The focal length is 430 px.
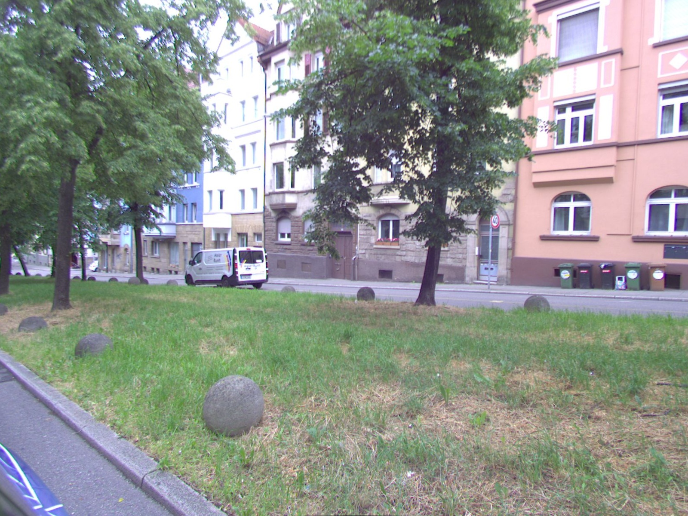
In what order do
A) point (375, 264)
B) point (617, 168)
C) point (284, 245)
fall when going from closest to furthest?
point (617, 168) < point (375, 264) < point (284, 245)

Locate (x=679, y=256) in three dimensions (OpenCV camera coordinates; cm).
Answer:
(1116, -5, 1390)

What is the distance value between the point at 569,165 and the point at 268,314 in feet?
43.8

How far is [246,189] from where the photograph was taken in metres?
31.7

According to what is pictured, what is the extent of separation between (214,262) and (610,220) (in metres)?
16.7

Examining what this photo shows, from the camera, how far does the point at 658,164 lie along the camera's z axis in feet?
46.7

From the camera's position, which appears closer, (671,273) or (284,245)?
(671,273)

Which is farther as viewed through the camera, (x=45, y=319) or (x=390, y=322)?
(x=45, y=319)

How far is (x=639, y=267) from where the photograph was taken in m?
14.1

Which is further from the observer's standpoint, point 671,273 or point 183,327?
point 671,273

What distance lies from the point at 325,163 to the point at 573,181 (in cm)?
1163

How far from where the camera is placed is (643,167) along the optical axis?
14.5 meters

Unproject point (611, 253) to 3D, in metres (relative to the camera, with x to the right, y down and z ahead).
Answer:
(9.74, -0.15, 15.29)

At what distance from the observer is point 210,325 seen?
762 centimetres

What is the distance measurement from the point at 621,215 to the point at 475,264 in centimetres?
599

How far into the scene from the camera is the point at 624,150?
14913 millimetres

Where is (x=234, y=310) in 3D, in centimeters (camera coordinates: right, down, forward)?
(-228, 106, 902)

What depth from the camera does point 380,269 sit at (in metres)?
22.8

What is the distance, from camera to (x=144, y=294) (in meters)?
14.3

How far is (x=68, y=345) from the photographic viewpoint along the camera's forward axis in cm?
687

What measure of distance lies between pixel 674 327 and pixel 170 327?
7.67 meters

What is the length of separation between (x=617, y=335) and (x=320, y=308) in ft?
18.6

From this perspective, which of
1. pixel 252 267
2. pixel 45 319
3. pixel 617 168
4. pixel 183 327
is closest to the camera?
pixel 183 327
